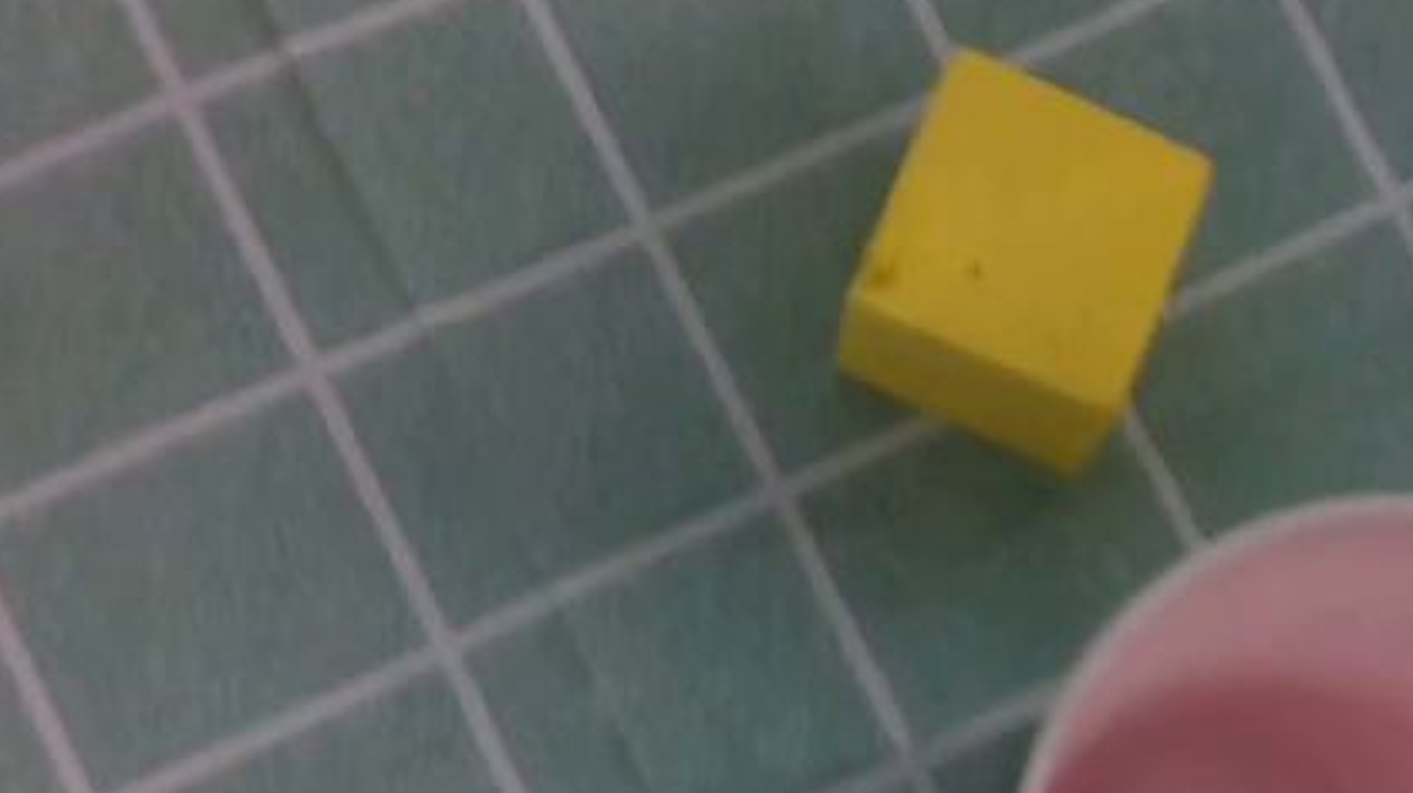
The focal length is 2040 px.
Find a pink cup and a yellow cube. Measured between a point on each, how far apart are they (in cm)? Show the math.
Pink cup: pixel (1394, 791), depth: about 26.5 cm
Yellow cube: pixel (1036, 227), depth: about 26.3 cm
Gap across the image: about 8.6 cm
Depth gap = 26.5 - 26.3 = 0.2 cm
Straight-line distance = sqrt(gap across the image^2 + depth gap^2) = sqrt(8.6^2 + 0.2^2) = 8.6 cm
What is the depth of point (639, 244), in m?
0.29
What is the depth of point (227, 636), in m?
0.28
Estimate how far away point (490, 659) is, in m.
0.28
